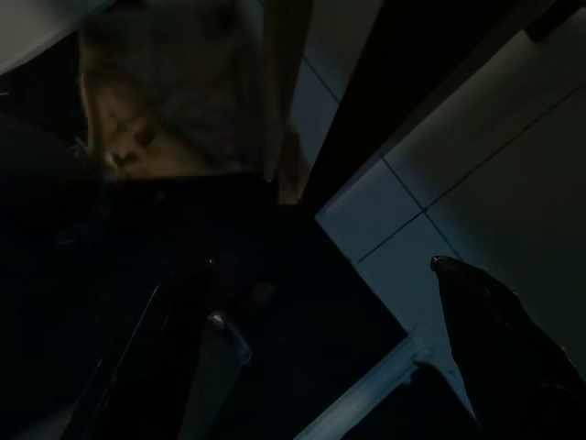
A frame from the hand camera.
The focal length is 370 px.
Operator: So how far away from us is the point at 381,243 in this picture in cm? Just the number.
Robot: 72.5
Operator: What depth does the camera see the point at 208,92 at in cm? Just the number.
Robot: 81.3
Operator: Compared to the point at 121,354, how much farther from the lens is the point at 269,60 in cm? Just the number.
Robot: 31.4
